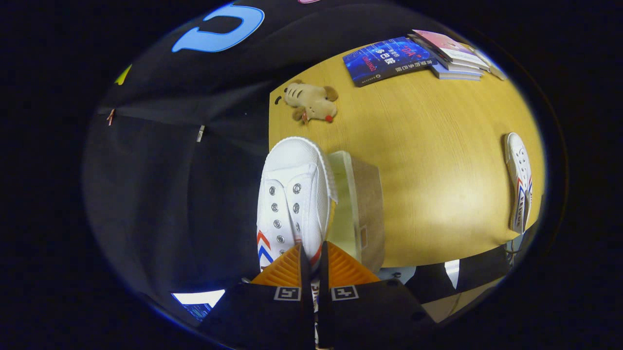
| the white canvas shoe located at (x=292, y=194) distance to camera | 14.2cm. |
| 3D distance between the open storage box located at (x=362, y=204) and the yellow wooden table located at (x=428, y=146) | 22.5cm. |
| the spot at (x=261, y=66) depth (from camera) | 50.4cm. |
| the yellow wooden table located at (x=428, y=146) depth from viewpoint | 27.9cm. |
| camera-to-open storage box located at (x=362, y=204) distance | 22.2cm. |
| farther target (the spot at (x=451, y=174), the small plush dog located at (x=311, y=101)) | The small plush dog located at (x=311, y=101). |
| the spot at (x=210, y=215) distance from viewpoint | 66.7cm. |
